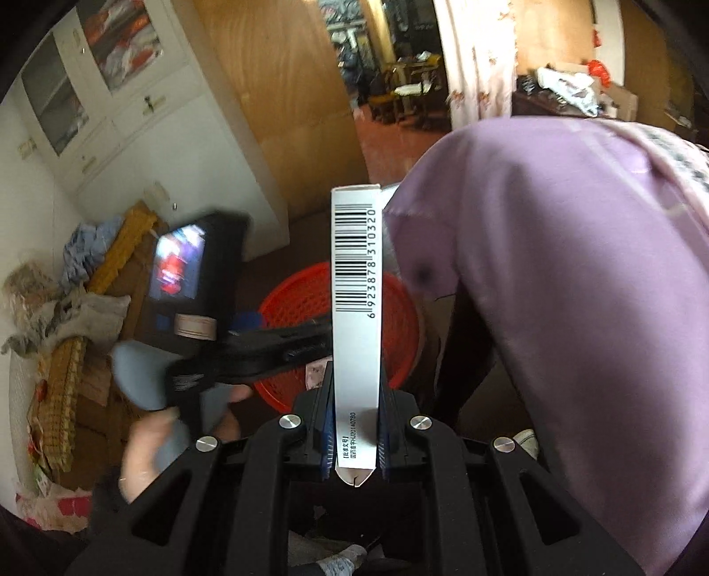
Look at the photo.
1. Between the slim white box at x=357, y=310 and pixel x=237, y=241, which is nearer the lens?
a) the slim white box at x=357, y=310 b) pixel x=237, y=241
a
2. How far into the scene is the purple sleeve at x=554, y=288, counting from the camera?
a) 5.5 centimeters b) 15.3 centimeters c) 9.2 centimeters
c
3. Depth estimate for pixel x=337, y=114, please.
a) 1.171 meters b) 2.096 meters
a
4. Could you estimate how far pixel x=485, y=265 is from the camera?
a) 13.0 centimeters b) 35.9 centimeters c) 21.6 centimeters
a
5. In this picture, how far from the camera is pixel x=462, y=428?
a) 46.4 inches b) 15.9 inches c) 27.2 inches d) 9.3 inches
c
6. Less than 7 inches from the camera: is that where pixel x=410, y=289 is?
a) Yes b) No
b
